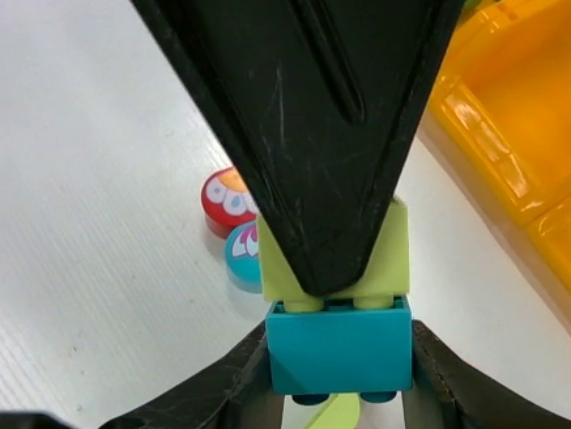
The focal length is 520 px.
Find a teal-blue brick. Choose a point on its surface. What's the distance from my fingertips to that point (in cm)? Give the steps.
Where the fingertips would meet: at (342, 329), depth ≈ 14.9 cm
Teal-blue brick: at (341, 349), depth ≈ 11.5 cm
Forward = object depth − fingertip depth = 11.5 − 14.9 = -3.4 cm
Right of the fingertips ≈ 0.0 cm
Down from the fingertips ≈ 0.0 cm
Distance = √(forward² + right² + down²) = √((-3.4)² + 0.0² + 0.0²) = 3.4 cm
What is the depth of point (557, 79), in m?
0.420
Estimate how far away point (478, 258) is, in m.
0.367
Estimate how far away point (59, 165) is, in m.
0.337
